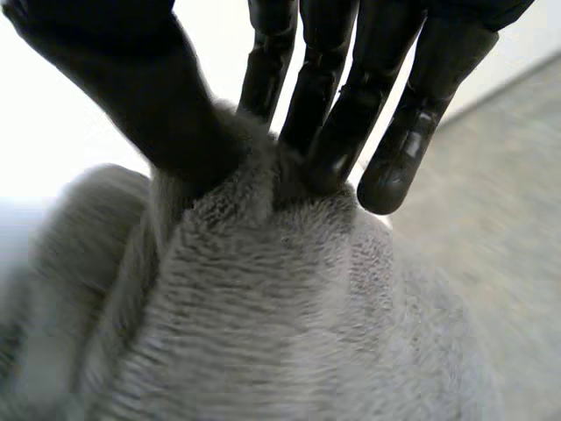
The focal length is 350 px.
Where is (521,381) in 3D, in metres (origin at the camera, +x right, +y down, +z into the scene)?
(0.373, 0.265, 0.522)

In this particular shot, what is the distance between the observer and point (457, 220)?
69.3cm

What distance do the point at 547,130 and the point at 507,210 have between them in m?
0.177

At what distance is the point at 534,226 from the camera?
60.0 centimetres

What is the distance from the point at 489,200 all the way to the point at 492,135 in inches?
6.08

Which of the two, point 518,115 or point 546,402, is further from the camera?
point 518,115

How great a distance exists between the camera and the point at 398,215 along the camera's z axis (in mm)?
784

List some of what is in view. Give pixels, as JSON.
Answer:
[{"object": "towel", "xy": [289, 333]}]

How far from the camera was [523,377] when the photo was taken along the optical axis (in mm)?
523

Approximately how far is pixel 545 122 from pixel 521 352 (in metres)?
0.435

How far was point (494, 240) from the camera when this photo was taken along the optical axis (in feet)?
2.069

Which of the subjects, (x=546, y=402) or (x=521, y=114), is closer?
(x=546, y=402)

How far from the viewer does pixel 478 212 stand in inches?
26.49

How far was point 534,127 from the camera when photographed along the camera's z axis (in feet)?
2.211

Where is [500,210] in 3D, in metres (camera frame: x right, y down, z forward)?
(0.422, 0.006, 0.646)

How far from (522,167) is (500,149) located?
0.199 ft

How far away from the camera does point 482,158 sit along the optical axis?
2.343 feet
